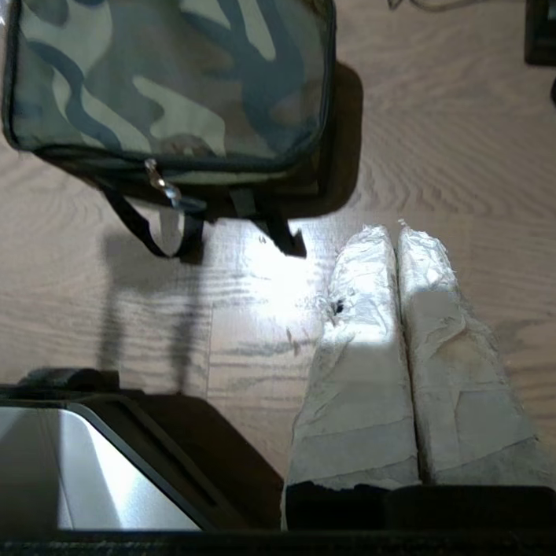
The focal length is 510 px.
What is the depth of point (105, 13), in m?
0.484
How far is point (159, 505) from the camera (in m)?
0.381
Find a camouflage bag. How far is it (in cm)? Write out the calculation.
Pixel: (167, 93)
Edges: (3, 123), (330, 123)
Apparent span = 330 - 3 = 327 px
Actual span: about 31.1 cm
Depth = focal length * actual span / apparent span = 510 * 31.1 / 327 = 48.5 cm
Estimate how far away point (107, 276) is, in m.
0.647
